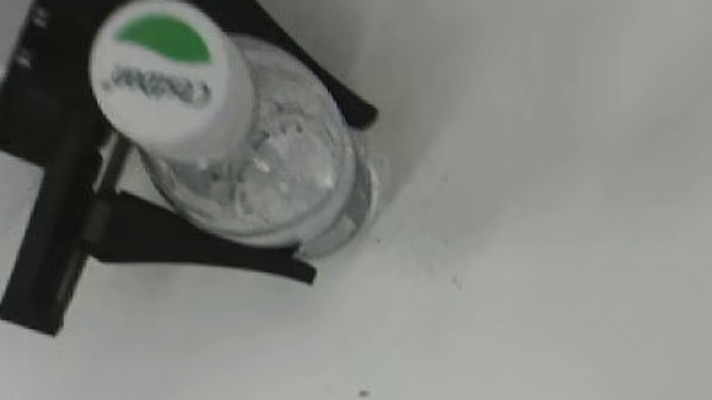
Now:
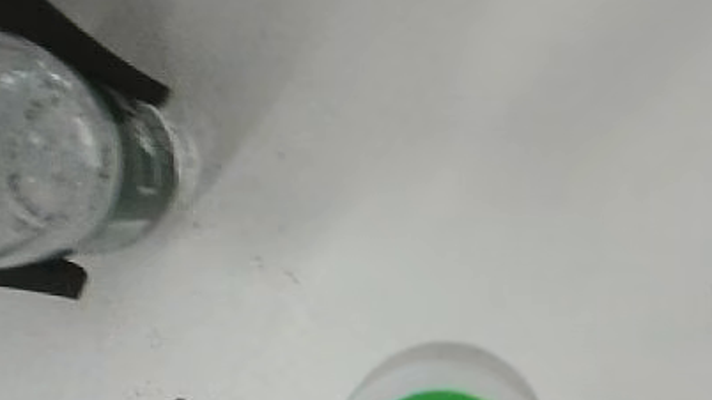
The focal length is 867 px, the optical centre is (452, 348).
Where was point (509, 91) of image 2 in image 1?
[638, 121]
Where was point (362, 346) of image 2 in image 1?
[515, 338]
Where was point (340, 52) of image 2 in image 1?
[498, 94]
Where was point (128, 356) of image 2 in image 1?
[316, 350]
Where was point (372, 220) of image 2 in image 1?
[524, 231]
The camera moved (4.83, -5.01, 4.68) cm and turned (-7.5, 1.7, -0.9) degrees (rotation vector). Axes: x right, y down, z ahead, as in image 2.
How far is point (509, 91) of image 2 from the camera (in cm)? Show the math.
In image 1: (638, 121)
Lens distortion: small
Without the rotation = (638, 121) rotated by (7.5, -1.7, 0.9) degrees = (623, -1)
Disparity in x = 623 - 509 = 114 px
Pixels from centre = 623 - 452 = 171 px
Depth = (focal length * move right - pixels from centre * move ahead) / disparity = (867 * 4.83 - 171 * 4.68) / 114 = (4187.61 - 800.28) / 114 = 3387.33 / 114 = 29.7 cm
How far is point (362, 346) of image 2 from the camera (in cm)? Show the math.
In image 1: (515, 338)
Lens distortion: small
Without the rotation = (515, 338) rotated by (7.5, -1.7, 0.9) degrees = (491, 225)
Disparity in x = 491 - 362 = 129 px
Pixels from centre = 491 - 452 = 39 px
Depth = (focal length * move right - pixels from centre * move ahead) / disparity = (867 * 4.83 - 39 * 4.68) / 129 = (4187.61 - 182.52) / 129 = 4005.09 / 129 = 31.0 cm
